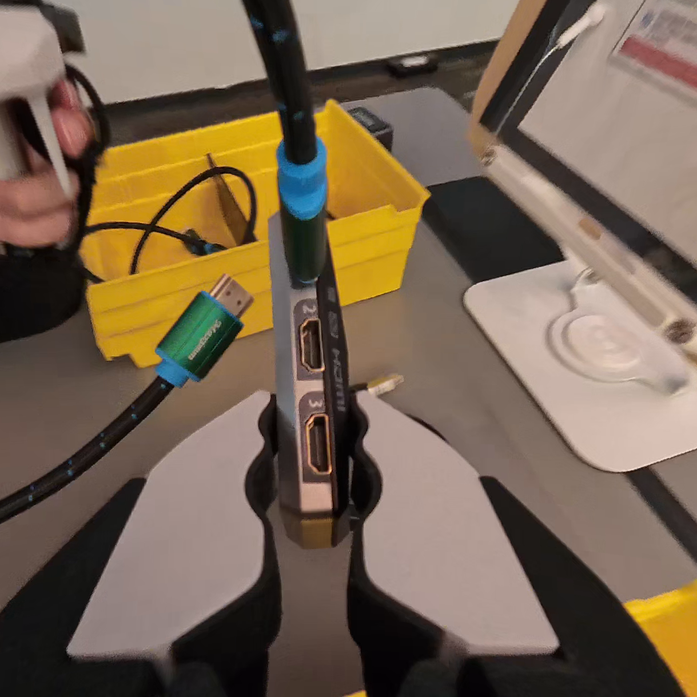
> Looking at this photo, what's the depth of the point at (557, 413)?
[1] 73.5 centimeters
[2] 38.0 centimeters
[2] 38.0 centimeters
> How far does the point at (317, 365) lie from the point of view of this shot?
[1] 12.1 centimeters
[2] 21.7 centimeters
[1] 12.1 centimeters
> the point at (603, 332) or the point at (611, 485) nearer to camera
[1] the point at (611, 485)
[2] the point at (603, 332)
[1] the point at (611, 485)
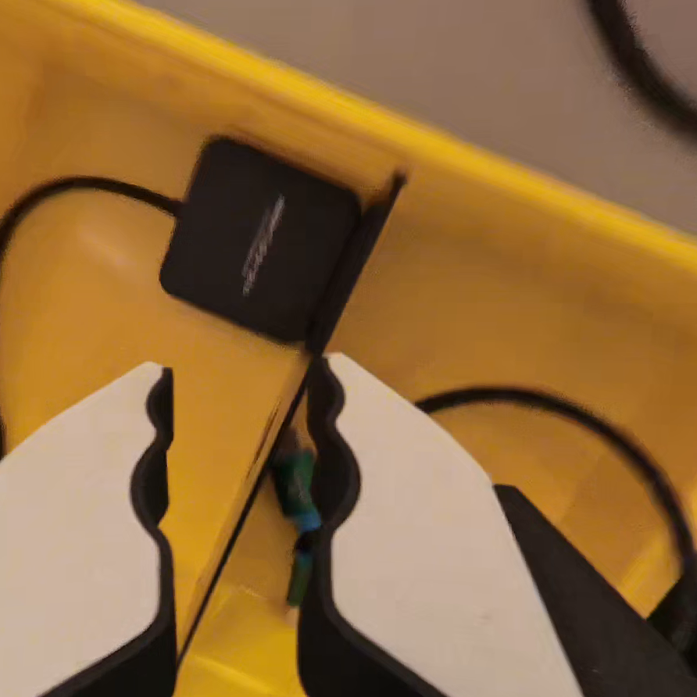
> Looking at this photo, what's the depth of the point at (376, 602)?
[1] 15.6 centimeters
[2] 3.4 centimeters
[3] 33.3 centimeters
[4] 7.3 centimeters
[4] 7.3 centimeters
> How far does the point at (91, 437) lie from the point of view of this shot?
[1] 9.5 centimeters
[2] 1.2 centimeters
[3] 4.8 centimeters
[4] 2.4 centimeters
[1] 9.5 centimeters
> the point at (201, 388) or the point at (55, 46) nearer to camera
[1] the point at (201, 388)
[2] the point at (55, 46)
[2] the point at (55, 46)
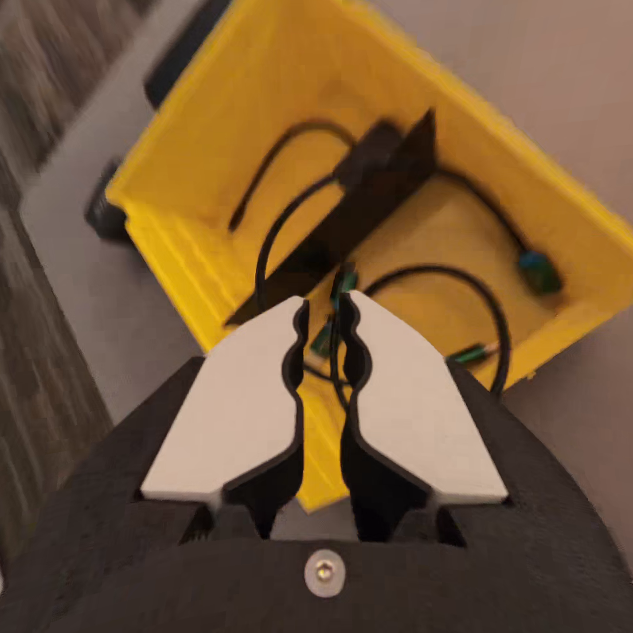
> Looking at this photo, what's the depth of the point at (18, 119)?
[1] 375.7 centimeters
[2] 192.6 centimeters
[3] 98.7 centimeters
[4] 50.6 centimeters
[2] 192.6 centimeters
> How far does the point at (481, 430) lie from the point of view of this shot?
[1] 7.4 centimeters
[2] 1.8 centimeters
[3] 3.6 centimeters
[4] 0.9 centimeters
[1] 7.4 centimeters
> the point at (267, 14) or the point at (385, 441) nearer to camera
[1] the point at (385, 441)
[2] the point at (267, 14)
[1] the point at (385, 441)
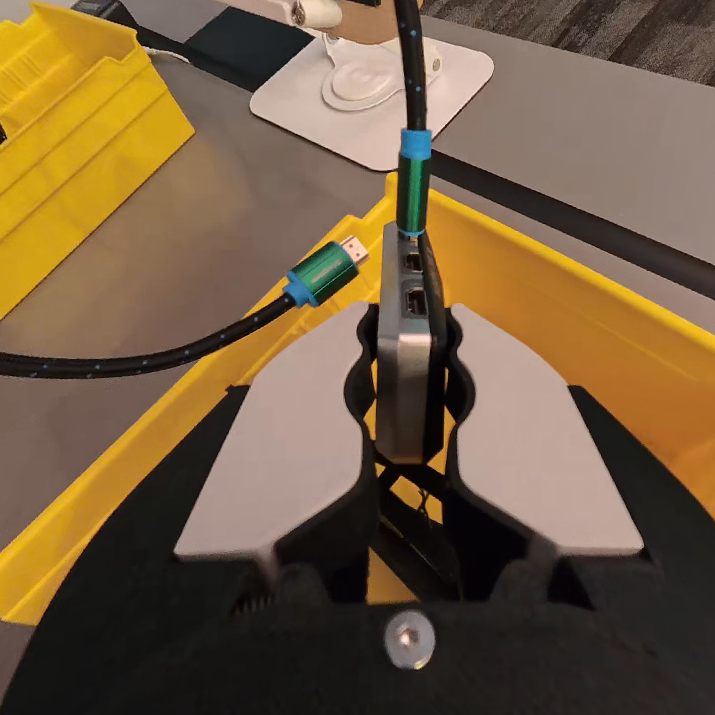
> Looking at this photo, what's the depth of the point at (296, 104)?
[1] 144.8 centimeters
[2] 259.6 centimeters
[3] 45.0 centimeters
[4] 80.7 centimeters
[3] 45.0 centimeters
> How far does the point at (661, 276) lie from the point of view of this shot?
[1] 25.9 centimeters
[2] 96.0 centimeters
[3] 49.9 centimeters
[1] 25.9 centimeters
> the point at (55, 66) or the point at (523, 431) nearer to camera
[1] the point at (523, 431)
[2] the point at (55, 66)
[1] the point at (523, 431)
